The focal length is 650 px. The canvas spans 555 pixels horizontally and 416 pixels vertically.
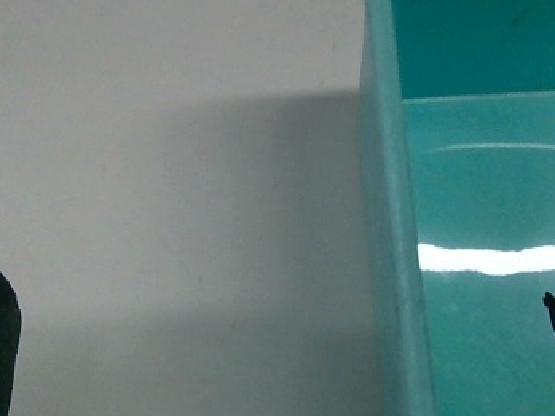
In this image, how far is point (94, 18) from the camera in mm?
207

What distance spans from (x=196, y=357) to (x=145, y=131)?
0.230 ft

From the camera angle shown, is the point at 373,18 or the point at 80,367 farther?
the point at 80,367

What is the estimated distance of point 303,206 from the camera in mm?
195

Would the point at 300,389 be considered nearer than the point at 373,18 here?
No

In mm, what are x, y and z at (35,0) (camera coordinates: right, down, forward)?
(-81, -70, 208)

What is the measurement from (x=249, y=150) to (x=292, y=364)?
0.06 metres

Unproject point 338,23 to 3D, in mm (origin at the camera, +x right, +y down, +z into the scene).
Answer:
(20, -60, 206)

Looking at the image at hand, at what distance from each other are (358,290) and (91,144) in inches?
3.62

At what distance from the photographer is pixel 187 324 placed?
7.34 inches

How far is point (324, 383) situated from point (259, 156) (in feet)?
0.22

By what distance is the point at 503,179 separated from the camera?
19.1cm

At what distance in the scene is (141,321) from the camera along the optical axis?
18.6 centimetres

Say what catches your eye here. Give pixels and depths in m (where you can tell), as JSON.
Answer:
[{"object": "box", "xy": [539, 0]}, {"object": "table", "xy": [27, 0], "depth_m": 0.208}]

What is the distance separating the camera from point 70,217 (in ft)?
0.63

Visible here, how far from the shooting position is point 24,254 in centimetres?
18.8

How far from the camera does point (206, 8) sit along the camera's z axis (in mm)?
207

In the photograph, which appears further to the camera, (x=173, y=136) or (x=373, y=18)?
(x=173, y=136)
